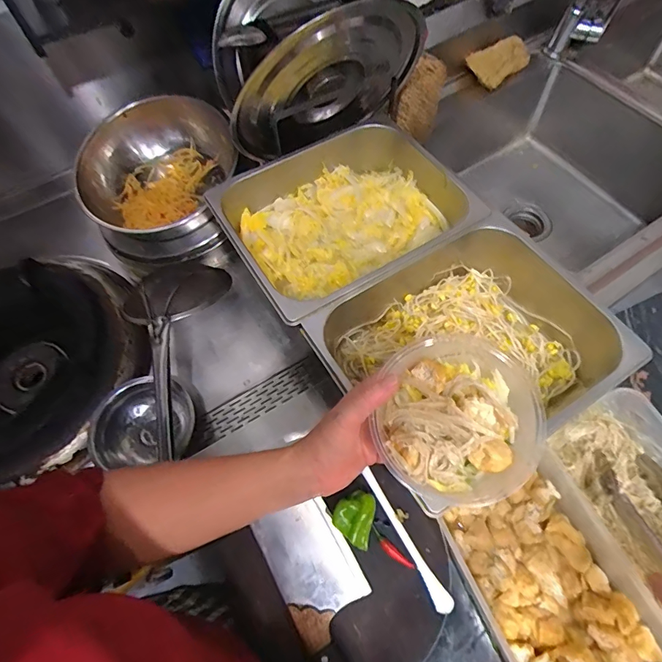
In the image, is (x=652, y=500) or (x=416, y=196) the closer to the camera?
(x=652, y=500)

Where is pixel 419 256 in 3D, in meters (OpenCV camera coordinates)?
(0.115, -0.097, 0.547)

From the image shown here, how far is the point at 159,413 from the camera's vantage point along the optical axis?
24.29 inches

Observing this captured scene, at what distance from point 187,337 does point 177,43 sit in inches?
18.00

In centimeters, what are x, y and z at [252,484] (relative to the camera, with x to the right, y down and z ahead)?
(-6.8, 13.3, 36.5)

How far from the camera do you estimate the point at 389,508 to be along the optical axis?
1.598 ft

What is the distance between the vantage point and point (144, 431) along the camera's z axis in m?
0.623

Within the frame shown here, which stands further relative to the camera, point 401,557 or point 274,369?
point 274,369

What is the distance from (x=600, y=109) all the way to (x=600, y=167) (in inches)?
6.07

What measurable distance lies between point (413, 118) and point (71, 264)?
0.661 metres

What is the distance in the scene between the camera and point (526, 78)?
3.135 feet

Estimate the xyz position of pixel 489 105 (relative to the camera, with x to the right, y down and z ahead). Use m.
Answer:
(0.335, -0.477, 0.892)

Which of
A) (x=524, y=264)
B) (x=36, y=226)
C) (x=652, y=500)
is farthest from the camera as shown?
(x=36, y=226)

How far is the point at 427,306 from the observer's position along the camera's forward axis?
0.603m

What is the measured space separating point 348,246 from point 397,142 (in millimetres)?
185

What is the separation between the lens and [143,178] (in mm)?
815

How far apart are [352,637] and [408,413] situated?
0.806 feet

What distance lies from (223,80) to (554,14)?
0.742 m

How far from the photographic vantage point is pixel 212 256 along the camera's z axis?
0.740 m

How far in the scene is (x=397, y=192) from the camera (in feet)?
2.191

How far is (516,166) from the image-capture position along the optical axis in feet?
3.521

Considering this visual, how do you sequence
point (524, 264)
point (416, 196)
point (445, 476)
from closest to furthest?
point (445, 476)
point (524, 264)
point (416, 196)
